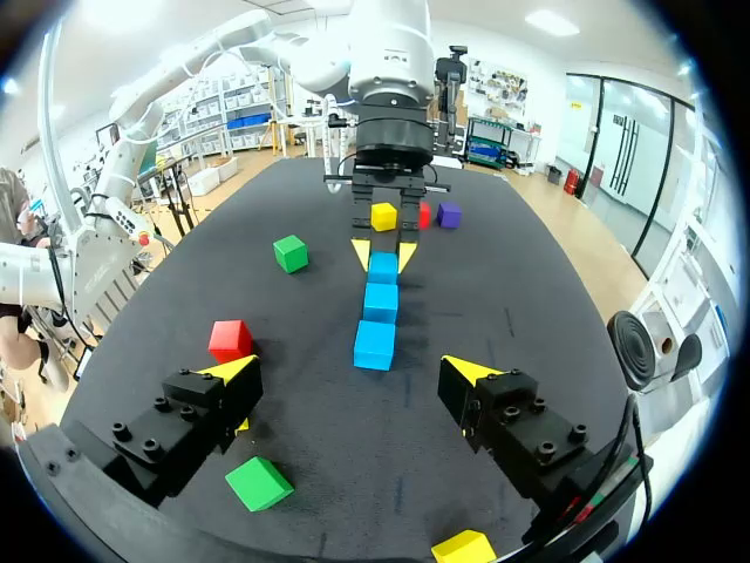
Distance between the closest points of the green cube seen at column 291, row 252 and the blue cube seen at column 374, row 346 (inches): 5 inches
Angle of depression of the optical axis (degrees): 43 deg
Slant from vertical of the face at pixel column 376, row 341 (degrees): 85 deg
